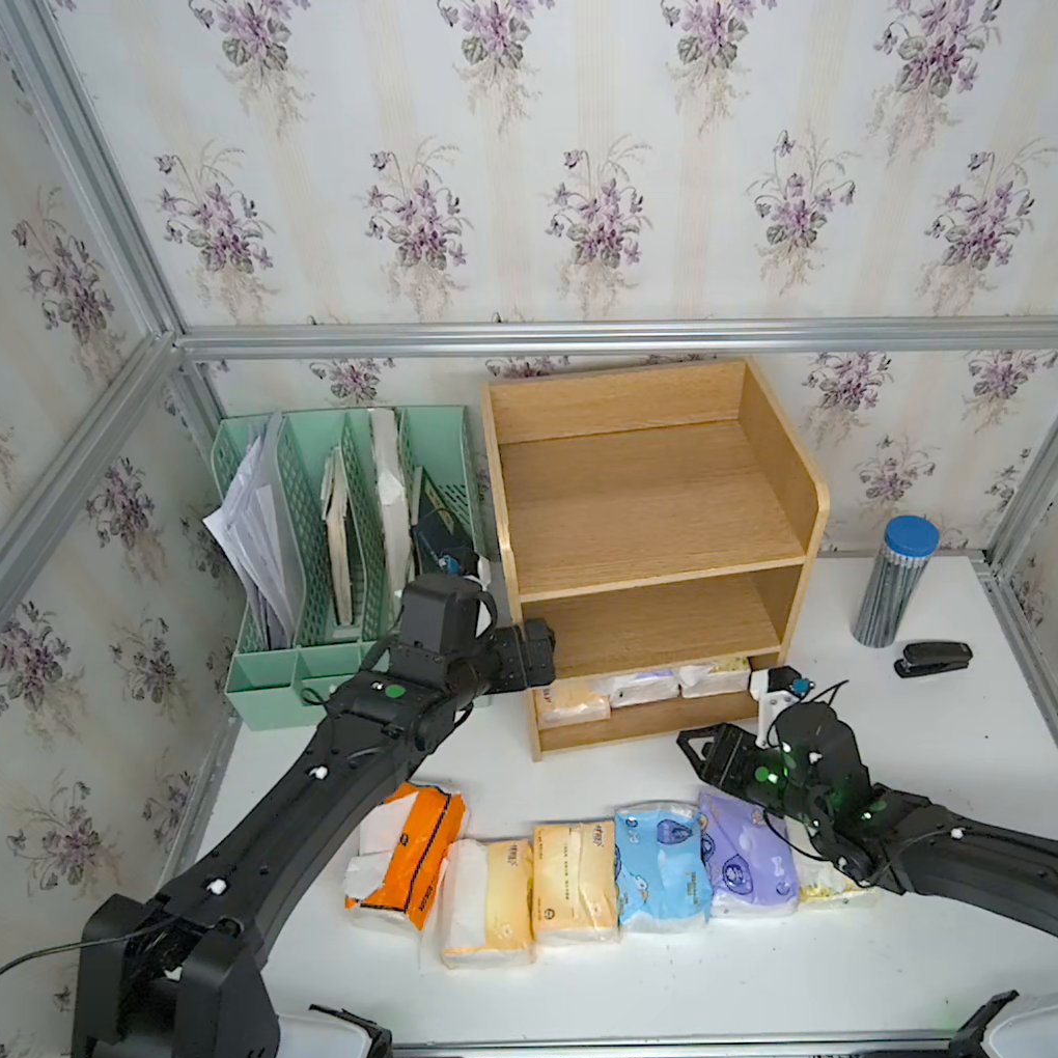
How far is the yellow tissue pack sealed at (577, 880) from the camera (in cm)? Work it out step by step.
Actual size ≈ 9.9 cm
Opposite edges: (533, 880), (621, 880)
Size in the image = 621 - 533 = 88 px
Focal length ≈ 760 px
Depth = focal length × actual size / size in the image = 760 × 9.9 / 88 = 85.5 cm
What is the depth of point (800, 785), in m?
0.70
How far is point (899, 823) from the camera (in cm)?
64.0
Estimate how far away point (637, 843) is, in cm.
87.3
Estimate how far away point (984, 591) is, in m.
1.21
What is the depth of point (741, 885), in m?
0.85
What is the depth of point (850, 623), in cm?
114.6
